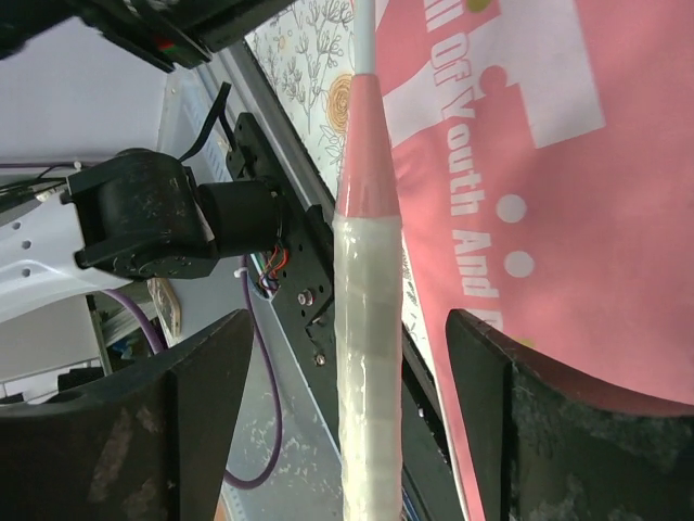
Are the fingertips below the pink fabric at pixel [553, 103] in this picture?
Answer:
Yes.
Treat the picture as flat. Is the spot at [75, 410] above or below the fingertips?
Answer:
In the picture, the spot at [75, 410] is below the fingertips.
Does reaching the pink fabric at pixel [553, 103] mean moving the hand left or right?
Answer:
Right, as far as I can tell.
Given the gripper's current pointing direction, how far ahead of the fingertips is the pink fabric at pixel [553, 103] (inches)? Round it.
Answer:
It's 3 in.
